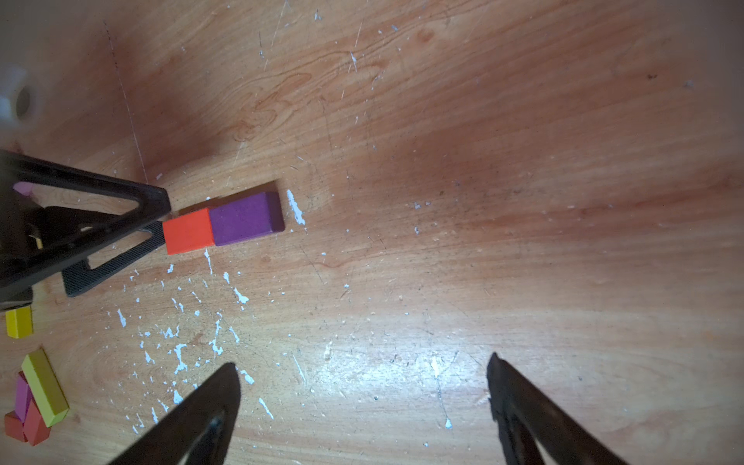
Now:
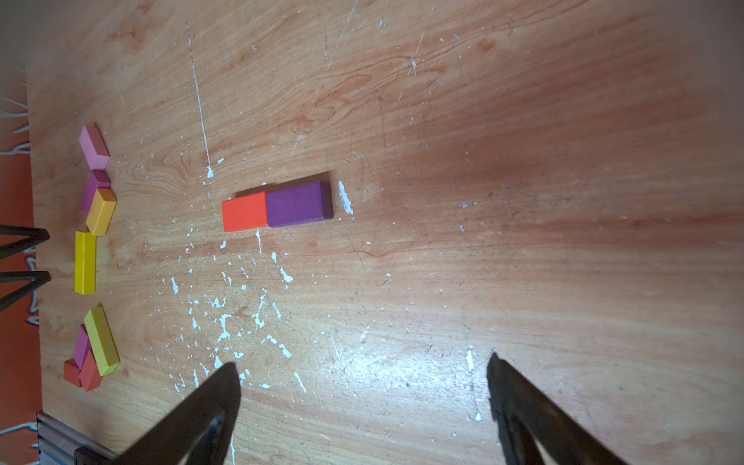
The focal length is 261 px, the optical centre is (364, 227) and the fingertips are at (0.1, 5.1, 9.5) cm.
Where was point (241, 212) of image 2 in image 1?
[185, 231]
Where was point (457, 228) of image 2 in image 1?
[411, 230]
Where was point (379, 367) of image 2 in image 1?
[346, 384]
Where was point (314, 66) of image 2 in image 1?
[250, 66]
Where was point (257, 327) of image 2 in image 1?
[215, 354]
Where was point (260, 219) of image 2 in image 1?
[206, 238]
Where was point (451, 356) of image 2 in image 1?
[416, 364]
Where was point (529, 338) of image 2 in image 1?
[490, 338]
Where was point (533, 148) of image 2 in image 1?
[480, 142]
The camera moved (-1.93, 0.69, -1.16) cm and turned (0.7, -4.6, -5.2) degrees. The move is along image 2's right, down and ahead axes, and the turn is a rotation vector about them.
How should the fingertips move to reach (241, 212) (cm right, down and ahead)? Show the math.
In image 1: (185, 231)
Lens distortion: small
Corrected for the turn = (185, 231) rotated by (-0.7, 4.6, 5.2) degrees = (214, 219)
Disparity in x = 214 - 241 = -27 px
Pixels from centre = 214 - 364 = -150 px
Depth = (focal length · move right - pixels from centre · move ahead) / disparity = (261 · (-1.93) - (-150) · (-1.16)) / (-27) = (-503.73 - 174) / (-27) = -677.73 / (-27) = 25.1 cm
Right of the camera = (x - centre x) · depth / focal length = (241 - 364) · 25.1 / 261 = -11.8 cm
Down from the camera = (y - centre y) · depth / focal length = (212 - 227) · 25.1 / 261 = -1.4 cm
Offset = (right, down, depth) - fingertips = (-11.8, -1.4, 25.1) - (0.1, 5.1, 9.5) = (-11.9, -6.5, 15.6) cm
Would closing now pinch that exact spot? no
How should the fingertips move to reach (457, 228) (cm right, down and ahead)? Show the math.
In image 1: (411, 230)
Lens distortion: small
Corrected for the turn = (411, 230) rotated by (-0.7, 4.6, 5.2) degrees = (432, 239)
Disparity in x = 432 - 457 = -25 px
Pixels from centre = 432 - 364 = 68 px
Depth = (focal length · move right - pixels from centre · move ahead) / disparity = (261 · (-1.93) - 68 · (-1.16)) / (-25) = (-503.73 - (-78.88)) / (-25) = -424.85 / (-25) = 17.0 cm
Right of the camera = (x - centre x) · depth / focal length = (457 - 364) · 17.0 / 261 = 6.1 cm
Down from the camera = (y - centre y) · depth / focal length = (228 - 227) · 17.0 / 261 = 0.1 cm
Offset = (right, down, depth) - fingertips = (6.1, 0.1, 17.0) - (0.1, 5.1, 9.5) = (6.0, -5.0, 7.5) cm
Would closing now pinch that exact spot? no
